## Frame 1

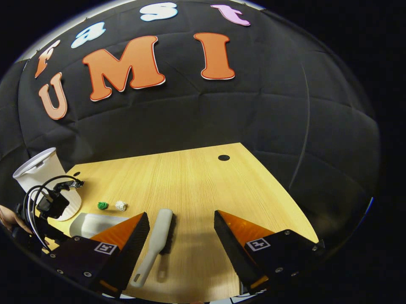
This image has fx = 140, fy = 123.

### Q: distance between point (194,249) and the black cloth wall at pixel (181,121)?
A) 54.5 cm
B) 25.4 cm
A

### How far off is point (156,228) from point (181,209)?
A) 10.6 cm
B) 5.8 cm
A

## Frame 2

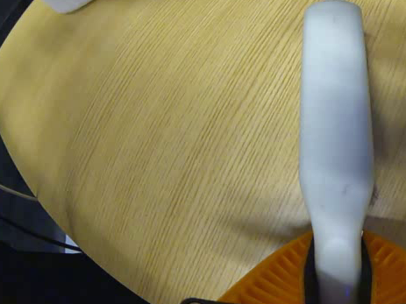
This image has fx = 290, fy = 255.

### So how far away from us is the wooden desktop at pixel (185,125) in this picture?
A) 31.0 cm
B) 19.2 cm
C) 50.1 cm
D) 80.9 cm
B

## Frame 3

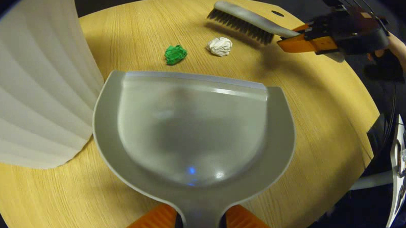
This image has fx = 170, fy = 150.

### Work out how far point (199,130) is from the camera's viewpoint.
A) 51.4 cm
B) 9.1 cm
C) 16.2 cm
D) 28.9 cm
C

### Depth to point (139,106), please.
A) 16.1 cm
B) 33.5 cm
A

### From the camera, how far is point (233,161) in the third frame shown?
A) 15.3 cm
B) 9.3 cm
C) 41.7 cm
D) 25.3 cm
A

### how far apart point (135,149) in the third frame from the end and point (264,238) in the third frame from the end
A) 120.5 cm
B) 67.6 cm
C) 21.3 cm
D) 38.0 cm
B

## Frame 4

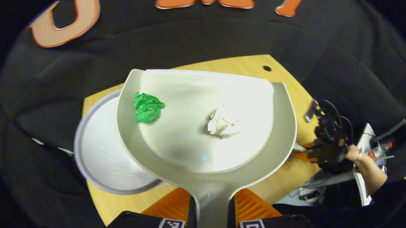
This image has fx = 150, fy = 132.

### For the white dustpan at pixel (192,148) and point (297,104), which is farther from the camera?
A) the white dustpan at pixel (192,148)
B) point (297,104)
B

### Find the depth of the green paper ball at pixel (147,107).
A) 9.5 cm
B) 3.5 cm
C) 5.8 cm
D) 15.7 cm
D

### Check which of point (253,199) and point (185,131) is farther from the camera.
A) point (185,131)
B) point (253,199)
A

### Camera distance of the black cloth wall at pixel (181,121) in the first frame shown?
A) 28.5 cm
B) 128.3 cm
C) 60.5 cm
C

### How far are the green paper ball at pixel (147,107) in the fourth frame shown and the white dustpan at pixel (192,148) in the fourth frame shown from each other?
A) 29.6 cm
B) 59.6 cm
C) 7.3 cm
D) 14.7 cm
C

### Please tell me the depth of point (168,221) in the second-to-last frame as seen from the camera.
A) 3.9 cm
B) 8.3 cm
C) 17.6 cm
B

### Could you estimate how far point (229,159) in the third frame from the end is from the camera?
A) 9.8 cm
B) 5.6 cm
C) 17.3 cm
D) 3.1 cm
C

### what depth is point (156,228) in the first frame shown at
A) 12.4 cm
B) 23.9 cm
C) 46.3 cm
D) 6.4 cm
B

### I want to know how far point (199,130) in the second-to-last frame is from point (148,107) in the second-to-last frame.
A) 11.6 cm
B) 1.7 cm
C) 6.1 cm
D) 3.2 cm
C

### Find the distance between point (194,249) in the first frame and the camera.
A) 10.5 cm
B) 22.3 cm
B

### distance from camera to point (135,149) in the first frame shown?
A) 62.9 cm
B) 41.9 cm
A

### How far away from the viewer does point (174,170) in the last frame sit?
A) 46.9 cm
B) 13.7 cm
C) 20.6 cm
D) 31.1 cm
B

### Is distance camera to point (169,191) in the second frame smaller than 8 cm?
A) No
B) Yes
A

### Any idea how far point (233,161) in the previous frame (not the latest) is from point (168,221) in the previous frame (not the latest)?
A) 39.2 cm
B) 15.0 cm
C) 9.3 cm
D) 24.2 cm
C

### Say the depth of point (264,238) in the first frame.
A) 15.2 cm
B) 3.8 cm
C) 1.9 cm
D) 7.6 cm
D

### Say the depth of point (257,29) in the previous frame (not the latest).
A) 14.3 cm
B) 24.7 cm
B

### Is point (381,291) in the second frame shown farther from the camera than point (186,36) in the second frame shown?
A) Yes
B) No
B

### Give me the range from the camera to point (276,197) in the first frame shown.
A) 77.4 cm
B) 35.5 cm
B

